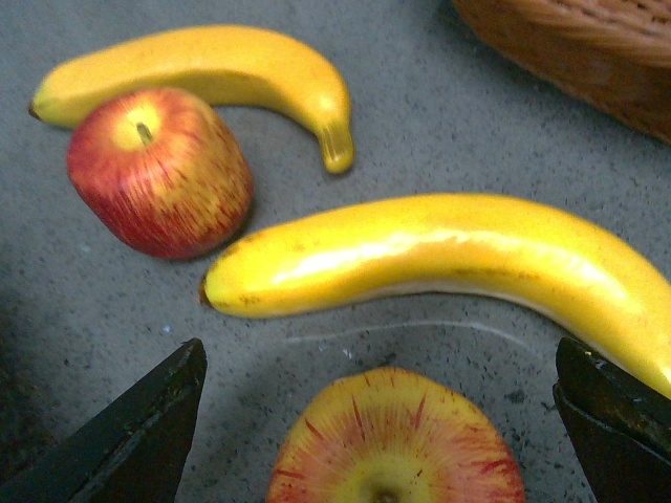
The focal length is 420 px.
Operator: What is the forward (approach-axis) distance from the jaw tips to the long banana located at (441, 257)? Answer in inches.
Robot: 2.3 in ahead.
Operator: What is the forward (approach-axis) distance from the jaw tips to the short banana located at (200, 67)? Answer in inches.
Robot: 6.7 in ahead.
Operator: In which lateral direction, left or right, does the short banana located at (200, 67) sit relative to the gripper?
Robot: Should be left.
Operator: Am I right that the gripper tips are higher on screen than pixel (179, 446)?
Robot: Yes.
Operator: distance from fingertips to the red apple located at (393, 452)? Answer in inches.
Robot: 1.0 in from the fingertips.
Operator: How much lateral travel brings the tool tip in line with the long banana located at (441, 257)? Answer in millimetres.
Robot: 31 mm right to line up with the long banana located at (441, 257).
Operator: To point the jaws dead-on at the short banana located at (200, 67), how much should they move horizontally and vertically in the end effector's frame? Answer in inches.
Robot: The in-plane displacement from the gripper axis to the short banana located at (200, 67) amounts to 3.2 in left and 1.8 in up.
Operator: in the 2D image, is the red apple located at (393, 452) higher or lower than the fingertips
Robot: The red apple located at (393, 452) is lower in the 2D image.
